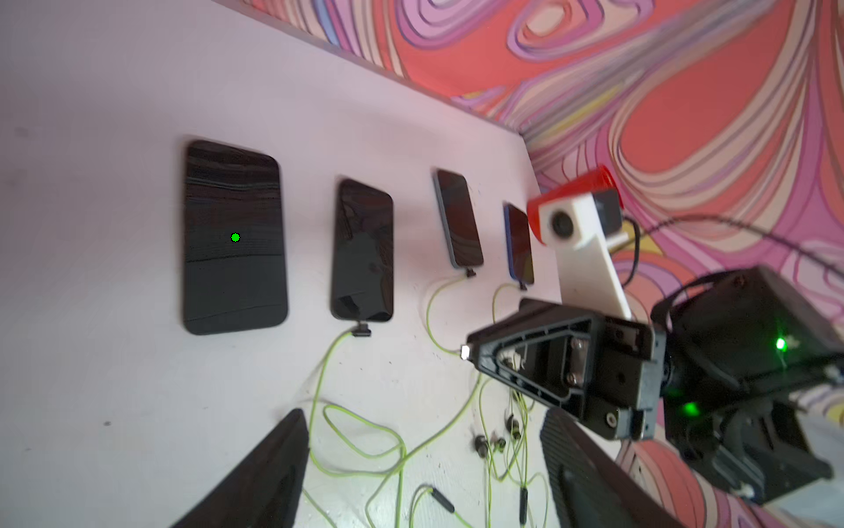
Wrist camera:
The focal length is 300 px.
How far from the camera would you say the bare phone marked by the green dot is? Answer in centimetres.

24.0

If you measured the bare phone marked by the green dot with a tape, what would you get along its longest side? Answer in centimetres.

14.9

